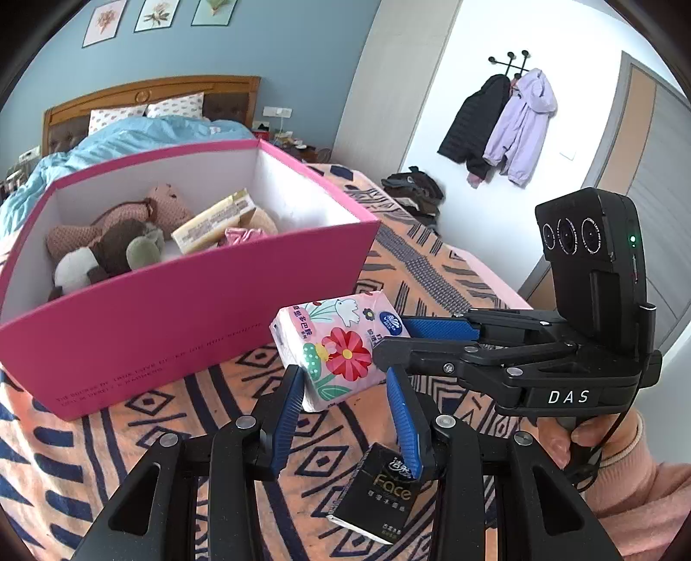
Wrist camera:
Operator: depth of pixel <330, 436> relative to the pink box at <182, 311>, how much more
Tell me briefly.
Robot: Roughly 0.046 m.
Operator: depth of the yellow packet at <214, 222> relative to pixel <493, 389>, how much more
Tell me briefly.
Robot: Roughly 0.098 m.
Operator: depth of pixel <308, 212> relative to the pink floral tissue pack at <339, 348>, how much more
Tell me briefly.
Robot: Roughly 0.136 m.
Operator: depth of pixel <356, 418> relative to pixel <483, 329>, how much more
Tell me briefly.
Robot: Roughly 0.031 m.
